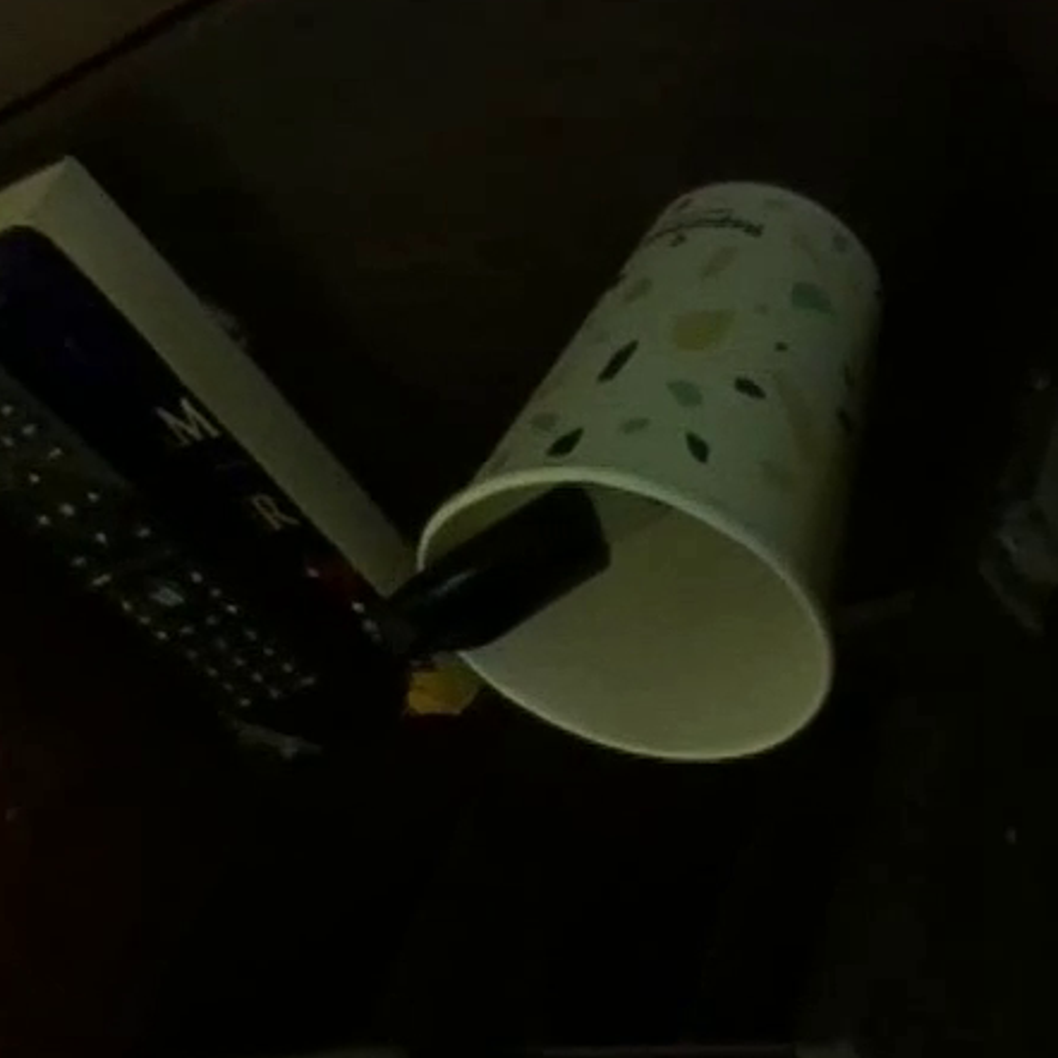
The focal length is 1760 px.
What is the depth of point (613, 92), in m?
0.39
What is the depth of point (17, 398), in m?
0.46
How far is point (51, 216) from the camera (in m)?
0.45
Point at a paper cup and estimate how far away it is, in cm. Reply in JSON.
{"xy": [692, 415], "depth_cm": 34.5}
